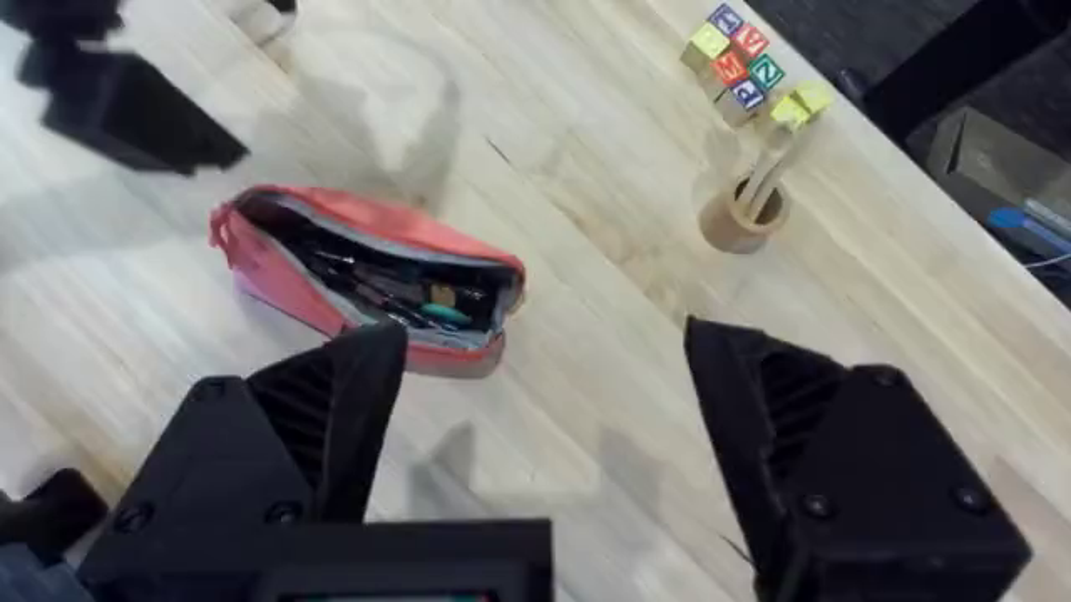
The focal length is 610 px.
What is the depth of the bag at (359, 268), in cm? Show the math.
True size: about 22.1 cm
Edges: (214, 209), (502, 327)
Size in the image = sqrt((502 - 214)^2 + (327 - 209)^2) = 311 px
Depth = focal length * true size / size in the image = 610 * 22.1 / 311 = 43.3 cm
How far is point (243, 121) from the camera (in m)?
0.52
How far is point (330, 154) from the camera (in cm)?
52.9
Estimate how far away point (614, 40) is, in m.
0.60
